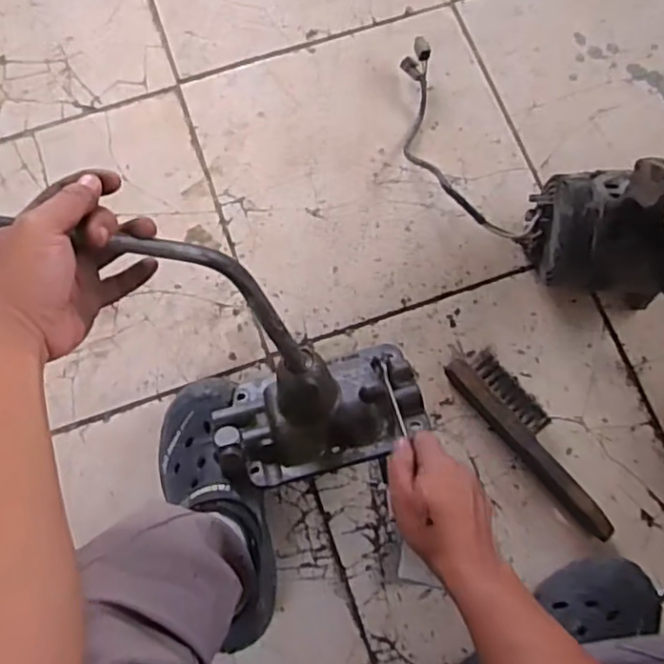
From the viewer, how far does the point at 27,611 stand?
0.870 ft

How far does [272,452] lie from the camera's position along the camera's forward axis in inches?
26.11

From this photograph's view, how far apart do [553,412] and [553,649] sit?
0.393 m

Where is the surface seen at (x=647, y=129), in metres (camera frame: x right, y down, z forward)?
(0.408, -0.263, 0.859)

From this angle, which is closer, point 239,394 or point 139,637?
point 139,637

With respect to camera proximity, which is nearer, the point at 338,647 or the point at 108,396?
the point at 338,647

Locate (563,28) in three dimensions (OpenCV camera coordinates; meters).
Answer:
(0.318, -0.418, 0.911)

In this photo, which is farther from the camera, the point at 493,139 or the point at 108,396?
the point at 493,139

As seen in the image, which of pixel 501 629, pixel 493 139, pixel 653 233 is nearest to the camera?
pixel 501 629

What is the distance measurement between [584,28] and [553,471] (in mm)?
607

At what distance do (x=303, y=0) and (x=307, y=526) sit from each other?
70.4cm

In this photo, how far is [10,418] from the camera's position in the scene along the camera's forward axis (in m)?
0.333

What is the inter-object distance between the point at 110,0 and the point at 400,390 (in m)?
0.691

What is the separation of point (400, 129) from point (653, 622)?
639 mm

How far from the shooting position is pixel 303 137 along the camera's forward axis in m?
0.868

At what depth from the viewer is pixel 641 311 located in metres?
0.796

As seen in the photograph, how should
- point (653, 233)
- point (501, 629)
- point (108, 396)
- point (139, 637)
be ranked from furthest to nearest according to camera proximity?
point (108, 396) → point (653, 233) → point (501, 629) → point (139, 637)

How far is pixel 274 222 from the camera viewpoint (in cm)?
83.8

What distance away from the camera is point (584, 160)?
0.843 metres

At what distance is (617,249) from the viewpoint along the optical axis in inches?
26.56

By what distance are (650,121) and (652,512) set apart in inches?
19.45

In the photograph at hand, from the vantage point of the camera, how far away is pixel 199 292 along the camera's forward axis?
0.812 meters

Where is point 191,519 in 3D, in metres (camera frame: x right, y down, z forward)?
(-0.112, 0.150, 0.528)
